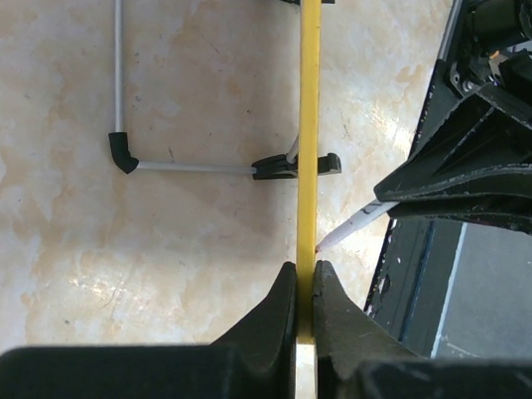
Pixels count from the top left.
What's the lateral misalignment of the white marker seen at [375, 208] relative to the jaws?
From here, 1.6in right.

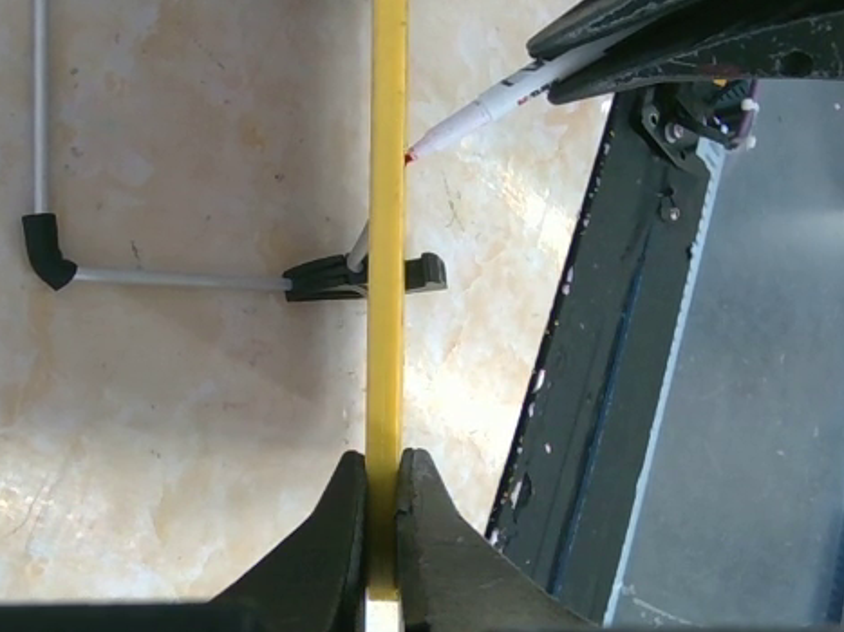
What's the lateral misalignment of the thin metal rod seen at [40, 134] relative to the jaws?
From here, 4.6in left.

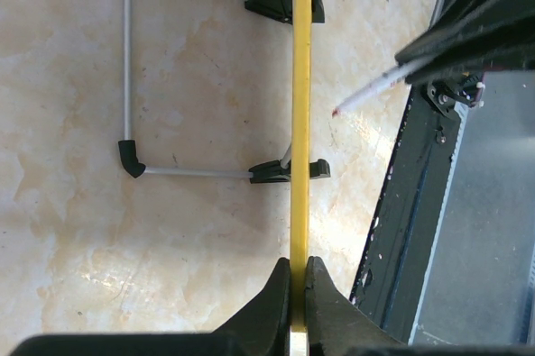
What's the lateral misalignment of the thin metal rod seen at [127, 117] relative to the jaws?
From here, 4.7in left.

